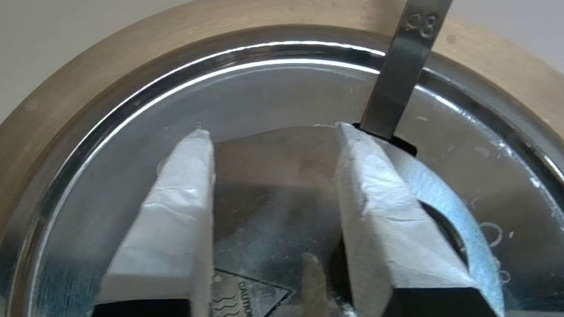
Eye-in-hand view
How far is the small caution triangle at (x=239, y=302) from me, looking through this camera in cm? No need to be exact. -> That's 17 centimetres.
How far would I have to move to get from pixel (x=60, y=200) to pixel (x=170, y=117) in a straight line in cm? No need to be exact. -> Close to 6 centimetres.
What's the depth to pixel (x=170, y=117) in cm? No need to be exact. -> I'd estimate 20 centimetres.
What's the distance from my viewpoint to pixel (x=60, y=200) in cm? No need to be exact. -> 17 centimetres, roughly.
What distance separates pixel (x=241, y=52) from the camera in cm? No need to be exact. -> 22 centimetres or so.
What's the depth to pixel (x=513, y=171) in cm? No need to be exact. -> Maybe 20 centimetres.
